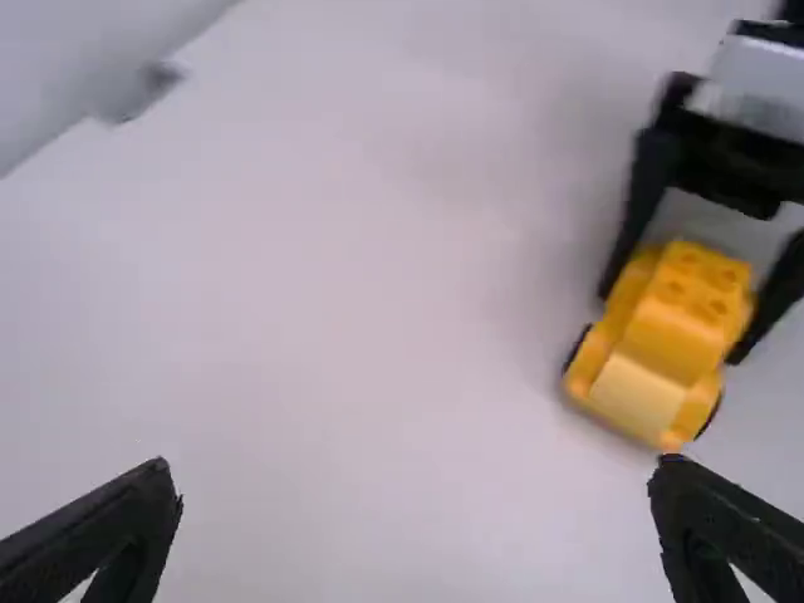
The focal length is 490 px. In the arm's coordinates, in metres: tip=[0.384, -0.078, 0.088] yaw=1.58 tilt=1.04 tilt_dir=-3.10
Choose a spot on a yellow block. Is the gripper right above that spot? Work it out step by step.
Yellow block: pixel (643, 371)
Spot straight below the gripper: (430, 557)
Offset right in the image ≈ 0.089 m
Offset up in the image ≈ 0.063 m
Image right, in the arm's axes = (cos(yaw), sin(yaw)) = (cos(1.58), sin(1.58)) = (-0.009, 1.000)
Image up, in the arm's axes = (-sin(yaw), cos(yaw)) = (-1.000, -0.009)
Move = offset right × image right + offset up × image up = 0.089 × (-0.009, 1.000) + 0.063 × (-1.000, -0.009) = (-0.064, 0.088) m
New position = tip + move = (0.384, -0.078) + (-0.064, 0.088) = (0.320, 0.010) m
Distance to move = √((-0.064)² + 0.088²) = 0.109 m
Lined up (within 0.02 m)? 0.109 ≥ 0.02, so no
